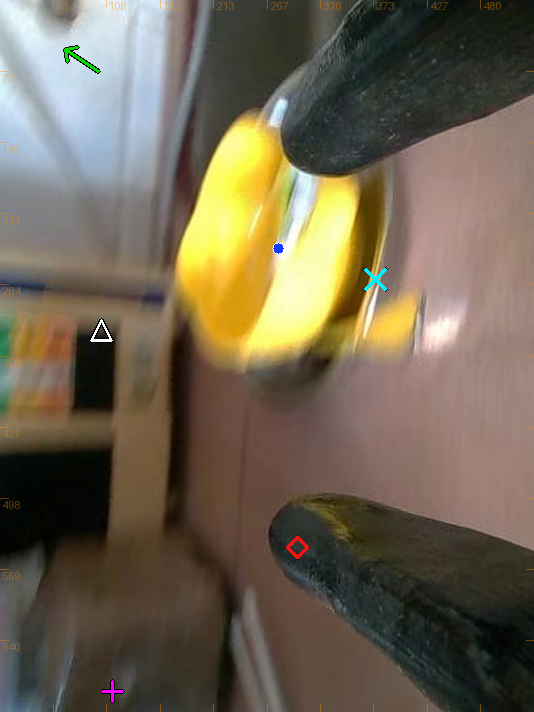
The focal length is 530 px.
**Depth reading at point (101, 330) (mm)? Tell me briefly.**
It's 398 mm away.

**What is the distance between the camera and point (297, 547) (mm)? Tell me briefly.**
Somewhere near 87 mm.

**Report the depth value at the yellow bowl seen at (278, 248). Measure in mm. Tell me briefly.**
Roughly 207 mm from the viewpoint.

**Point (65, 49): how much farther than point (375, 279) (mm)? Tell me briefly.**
About 320 mm.

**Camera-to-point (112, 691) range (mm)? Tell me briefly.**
Around 305 mm.

